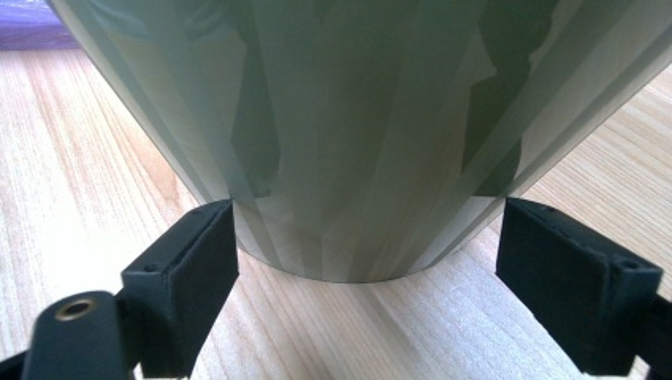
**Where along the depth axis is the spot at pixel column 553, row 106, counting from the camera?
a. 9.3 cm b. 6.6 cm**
b

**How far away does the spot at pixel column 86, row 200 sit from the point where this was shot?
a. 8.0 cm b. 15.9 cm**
b

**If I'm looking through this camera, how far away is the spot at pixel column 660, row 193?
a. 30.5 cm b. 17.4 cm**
b

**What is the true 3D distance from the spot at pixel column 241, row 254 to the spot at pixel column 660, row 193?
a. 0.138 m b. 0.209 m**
b

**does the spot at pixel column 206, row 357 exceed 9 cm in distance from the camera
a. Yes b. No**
a

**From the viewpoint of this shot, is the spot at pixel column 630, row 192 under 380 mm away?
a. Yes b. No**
a

